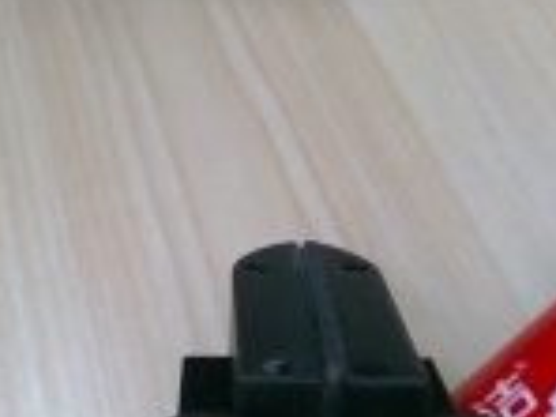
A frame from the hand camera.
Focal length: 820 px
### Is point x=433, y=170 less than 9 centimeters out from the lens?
No

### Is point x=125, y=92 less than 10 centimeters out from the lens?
No

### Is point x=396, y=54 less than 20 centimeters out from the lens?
Yes

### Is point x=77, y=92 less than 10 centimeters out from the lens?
No

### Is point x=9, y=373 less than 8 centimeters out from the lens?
No

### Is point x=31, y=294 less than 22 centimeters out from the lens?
Yes

